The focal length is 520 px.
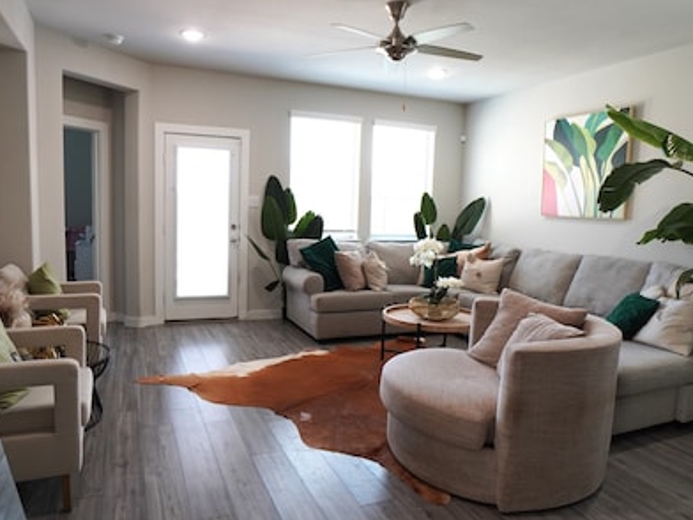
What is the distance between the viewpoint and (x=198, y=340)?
4.76 m

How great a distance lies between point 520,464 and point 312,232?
380 centimetres

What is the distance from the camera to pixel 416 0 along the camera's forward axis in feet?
10.7

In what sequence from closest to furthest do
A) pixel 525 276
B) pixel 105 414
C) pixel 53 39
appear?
pixel 105 414 < pixel 53 39 < pixel 525 276

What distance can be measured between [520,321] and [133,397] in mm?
2460

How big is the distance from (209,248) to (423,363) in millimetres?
3385

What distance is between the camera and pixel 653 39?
12.7ft

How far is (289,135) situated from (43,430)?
4125mm

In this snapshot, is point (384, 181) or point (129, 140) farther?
point (384, 181)

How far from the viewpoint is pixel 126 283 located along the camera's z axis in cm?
526

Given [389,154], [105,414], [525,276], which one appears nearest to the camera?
[105,414]

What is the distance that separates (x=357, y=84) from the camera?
18.5 feet

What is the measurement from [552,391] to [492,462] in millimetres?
400

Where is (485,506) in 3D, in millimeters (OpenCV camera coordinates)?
(603, 1072, 2262)

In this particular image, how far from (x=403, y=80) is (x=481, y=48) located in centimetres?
133

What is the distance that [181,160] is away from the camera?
5242mm

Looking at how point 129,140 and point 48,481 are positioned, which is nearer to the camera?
point 48,481

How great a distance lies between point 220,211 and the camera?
5.45 m

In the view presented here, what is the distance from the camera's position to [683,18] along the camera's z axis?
343 centimetres

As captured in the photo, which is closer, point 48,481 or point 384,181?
point 48,481

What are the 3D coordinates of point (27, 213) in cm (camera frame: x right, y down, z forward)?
(-217, -32, 352)

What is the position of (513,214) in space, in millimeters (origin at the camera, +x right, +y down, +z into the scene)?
(1836, -496, 5720)

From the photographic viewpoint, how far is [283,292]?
18.8 ft
